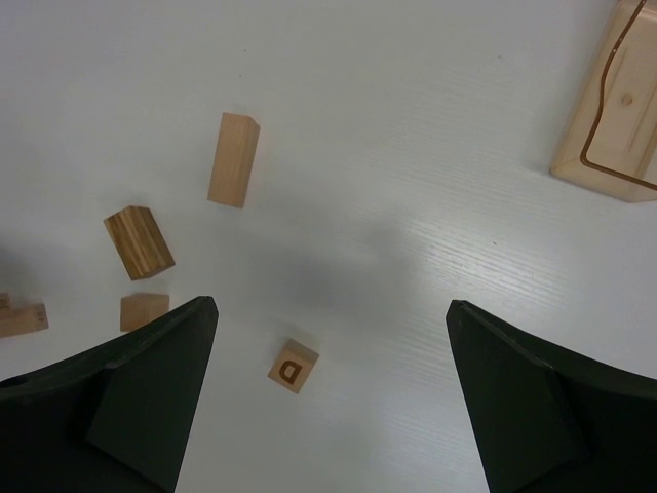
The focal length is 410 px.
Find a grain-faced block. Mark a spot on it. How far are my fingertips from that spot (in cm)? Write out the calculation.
Where the fingertips would meet: pixel (328, 310), depth ~ 14.9 cm
Grain-faced block: pixel (142, 249), depth ~ 34.5 cm
Forward = object depth - fingertip depth = 34.5 - 14.9 = 19.6 cm
Right of the fingertips ~ -16.4 cm
Down from the fingertips ~ -2.4 cm
Straight-line distance = sqrt(forward**2 + right**2 + down**2) = sqrt(19.6**2 + (-16.4)**2 + (-2.4)**2) = 25.7 cm
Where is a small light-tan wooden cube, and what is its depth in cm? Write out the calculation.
Pixel: (293, 367)
Edges: (282, 386), (304, 346)
Size in pixels = sqrt((304 - 282)**2 + (386 - 346)**2) = 46 px
Actual size ~ 3.7 cm
Depth = focal length * actual size / size in pixels = 410 * 3.7 / 46 = 33.0 cm
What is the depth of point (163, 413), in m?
0.104
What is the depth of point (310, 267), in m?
0.357
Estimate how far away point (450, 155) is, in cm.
34.0
